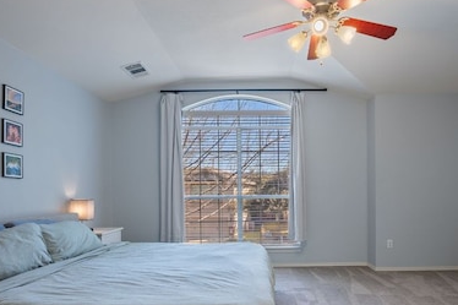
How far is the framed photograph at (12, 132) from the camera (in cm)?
319.3
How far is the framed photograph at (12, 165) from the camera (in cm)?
319.7
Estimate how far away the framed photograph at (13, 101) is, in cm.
319.5
